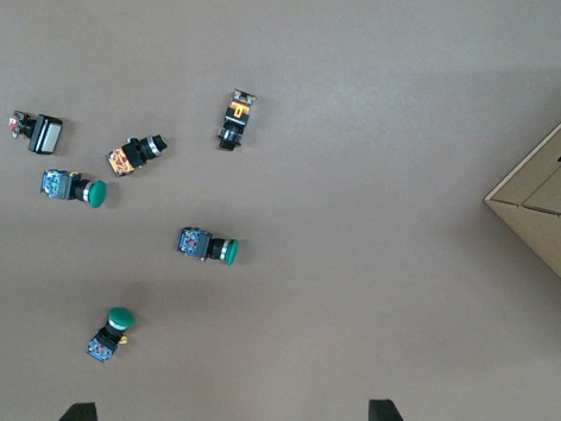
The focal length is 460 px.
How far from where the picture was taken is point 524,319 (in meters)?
0.679

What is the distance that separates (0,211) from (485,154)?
68.5cm

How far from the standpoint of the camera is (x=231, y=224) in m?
0.650

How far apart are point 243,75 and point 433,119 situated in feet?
0.864

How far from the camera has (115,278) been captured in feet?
2.153

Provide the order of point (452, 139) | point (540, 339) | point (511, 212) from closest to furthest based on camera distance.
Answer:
point (511, 212) → point (452, 139) → point (540, 339)

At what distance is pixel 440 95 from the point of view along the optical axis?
2.081 feet

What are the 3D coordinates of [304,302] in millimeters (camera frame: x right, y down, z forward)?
(35, 135, 668)

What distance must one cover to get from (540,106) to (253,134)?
1.275 ft

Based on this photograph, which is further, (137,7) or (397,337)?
(397,337)

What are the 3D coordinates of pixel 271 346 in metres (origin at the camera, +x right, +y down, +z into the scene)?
(-0.014, 0.204, 0.676)

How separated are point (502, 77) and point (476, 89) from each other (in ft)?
0.122

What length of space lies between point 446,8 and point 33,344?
0.750 m

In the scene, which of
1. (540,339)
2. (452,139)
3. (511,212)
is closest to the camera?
(511,212)

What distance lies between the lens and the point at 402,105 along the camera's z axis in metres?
0.635

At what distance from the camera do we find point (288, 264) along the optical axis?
660 millimetres

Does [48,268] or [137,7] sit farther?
[48,268]

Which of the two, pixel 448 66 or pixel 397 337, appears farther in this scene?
pixel 397 337

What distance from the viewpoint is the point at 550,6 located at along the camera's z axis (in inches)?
24.51

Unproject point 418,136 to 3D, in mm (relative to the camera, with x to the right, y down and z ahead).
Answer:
(188, -100, 640)

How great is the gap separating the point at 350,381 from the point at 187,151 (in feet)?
1.363

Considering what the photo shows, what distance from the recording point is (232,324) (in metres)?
0.670

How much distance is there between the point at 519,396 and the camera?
0.695 meters
